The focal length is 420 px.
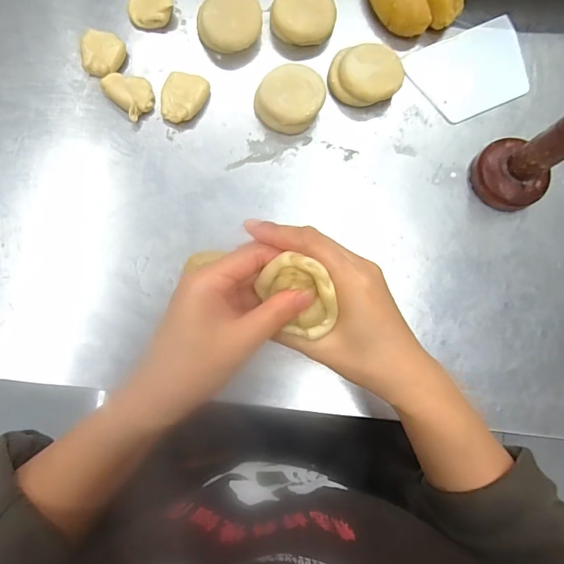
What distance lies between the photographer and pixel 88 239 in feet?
1.282

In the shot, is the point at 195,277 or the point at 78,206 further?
the point at 78,206

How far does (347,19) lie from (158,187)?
10.84 inches

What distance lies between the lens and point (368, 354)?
10.35 inches

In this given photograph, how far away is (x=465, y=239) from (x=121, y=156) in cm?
34.9

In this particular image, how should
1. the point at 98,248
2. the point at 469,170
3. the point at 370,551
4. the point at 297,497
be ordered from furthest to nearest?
the point at 469,170
the point at 98,248
the point at 297,497
the point at 370,551

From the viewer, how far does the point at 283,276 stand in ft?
0.838

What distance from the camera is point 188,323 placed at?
24.2 cm

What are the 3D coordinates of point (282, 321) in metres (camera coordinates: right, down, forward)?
(-0.001, 0.023, 0.253)

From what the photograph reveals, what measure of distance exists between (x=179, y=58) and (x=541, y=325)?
449 millimetres

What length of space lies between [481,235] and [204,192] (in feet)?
0.905

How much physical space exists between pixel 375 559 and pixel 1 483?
0.718ft

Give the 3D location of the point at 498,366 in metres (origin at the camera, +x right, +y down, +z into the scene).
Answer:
(0.201, 0.078, 0.409)

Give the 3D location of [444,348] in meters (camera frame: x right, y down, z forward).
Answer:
(0.154, 0.063, 0.414)

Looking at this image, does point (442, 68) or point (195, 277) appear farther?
point (442, 68)

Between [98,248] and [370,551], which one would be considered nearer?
[370,551]

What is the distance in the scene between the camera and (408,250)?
1.383 feet

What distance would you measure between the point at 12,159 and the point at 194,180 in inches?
7.10

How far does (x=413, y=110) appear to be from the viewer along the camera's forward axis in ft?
1.444

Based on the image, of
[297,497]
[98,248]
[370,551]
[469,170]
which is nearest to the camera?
[370,551]

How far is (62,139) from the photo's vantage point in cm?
40.0

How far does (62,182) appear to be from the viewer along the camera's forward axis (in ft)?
1.290

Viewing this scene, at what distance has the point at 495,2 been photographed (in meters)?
0.463
